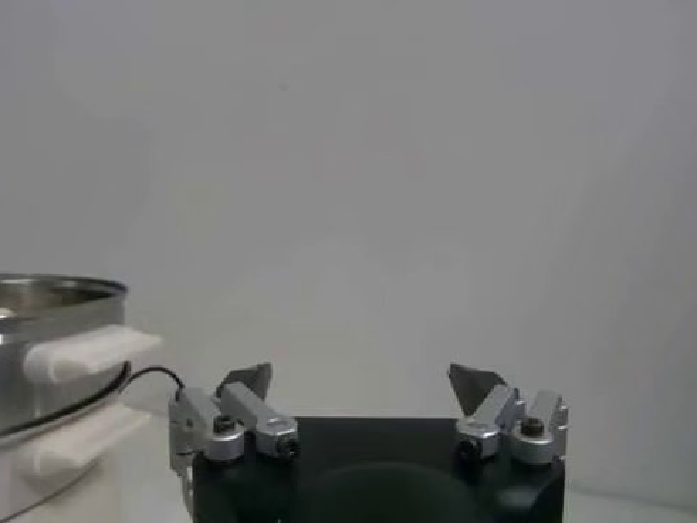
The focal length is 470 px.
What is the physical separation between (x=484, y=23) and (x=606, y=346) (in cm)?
37.0

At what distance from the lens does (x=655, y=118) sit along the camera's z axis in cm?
46.4

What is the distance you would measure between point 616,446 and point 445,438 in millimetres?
442

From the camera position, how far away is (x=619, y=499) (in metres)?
0.495

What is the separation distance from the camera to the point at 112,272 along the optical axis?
0.691m

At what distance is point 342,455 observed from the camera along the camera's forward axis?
0.477 feet

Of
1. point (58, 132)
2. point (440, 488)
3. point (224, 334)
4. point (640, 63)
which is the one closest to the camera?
point (440, 488)

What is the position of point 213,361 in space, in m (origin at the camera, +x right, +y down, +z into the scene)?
(-0.188, 0.139, 0.642)

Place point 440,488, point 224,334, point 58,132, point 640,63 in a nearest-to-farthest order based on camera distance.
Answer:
point 440,488 < point 640,63 < point 224,334 < point 58,132

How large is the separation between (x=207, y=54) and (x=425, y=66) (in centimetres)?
30.2

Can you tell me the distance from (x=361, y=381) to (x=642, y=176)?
1.245 feet

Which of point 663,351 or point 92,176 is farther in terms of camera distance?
point 92,176

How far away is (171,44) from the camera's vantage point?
64.8 cm

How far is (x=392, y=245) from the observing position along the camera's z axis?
558 millimetres

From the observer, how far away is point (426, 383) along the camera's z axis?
551 millimetres

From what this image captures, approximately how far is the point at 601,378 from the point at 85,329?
49.0 centimetres

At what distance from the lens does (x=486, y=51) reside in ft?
1.671

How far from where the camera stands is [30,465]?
0.922 ft

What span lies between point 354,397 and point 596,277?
1.013 ft

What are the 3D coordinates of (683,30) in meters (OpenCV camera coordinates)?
(0.324, -0.223, 0.452)

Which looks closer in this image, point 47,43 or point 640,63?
point 640,63

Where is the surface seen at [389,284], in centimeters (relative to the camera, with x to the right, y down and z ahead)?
(4.9, 2.8, 56.0)
